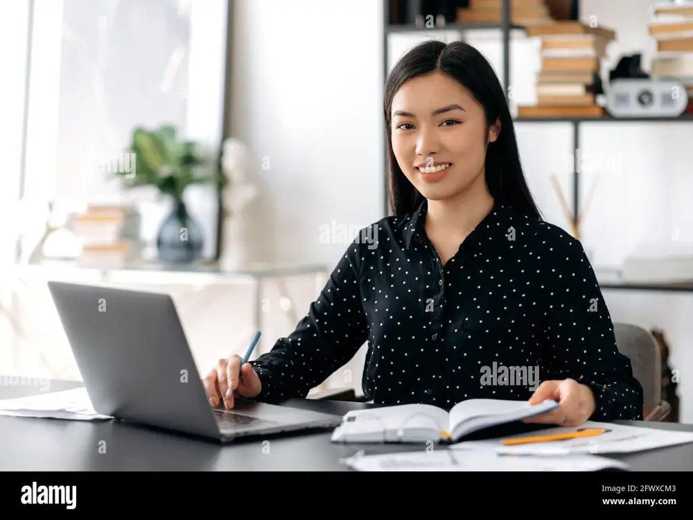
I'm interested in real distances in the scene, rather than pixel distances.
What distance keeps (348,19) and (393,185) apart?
1857 mm

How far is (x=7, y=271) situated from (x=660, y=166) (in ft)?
7.71

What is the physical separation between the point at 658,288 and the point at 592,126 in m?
0.65

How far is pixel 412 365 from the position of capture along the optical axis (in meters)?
1.81

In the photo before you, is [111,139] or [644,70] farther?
[111,139]

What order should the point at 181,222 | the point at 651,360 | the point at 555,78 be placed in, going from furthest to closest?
the point at 181,222 > the point at 555,78 > the point at 651,360

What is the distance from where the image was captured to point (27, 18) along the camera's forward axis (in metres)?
3.88

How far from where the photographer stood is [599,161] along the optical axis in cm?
328

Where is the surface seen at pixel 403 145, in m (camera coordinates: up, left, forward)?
(0.20, -0.10, 1.79)

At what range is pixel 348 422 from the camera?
137cm

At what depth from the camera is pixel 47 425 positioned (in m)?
1.46

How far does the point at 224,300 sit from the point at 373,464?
2.79 meters

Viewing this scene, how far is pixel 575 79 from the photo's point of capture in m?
2.99

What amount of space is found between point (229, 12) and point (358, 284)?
2.19 m

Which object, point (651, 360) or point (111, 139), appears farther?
point (111, 139)

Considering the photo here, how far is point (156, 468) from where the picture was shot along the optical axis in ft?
3.90

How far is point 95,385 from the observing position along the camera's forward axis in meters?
1.46

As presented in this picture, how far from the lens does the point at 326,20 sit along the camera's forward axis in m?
3.73

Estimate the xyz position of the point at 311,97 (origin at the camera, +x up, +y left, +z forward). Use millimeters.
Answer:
(612, 132, 3774)

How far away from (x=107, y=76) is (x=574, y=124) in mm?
1856

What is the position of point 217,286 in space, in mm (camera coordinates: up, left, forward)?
(-102, 506, 3923)

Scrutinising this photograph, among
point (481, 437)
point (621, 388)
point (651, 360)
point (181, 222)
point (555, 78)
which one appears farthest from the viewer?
point (181, 222)

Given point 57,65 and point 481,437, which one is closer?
point 481,437
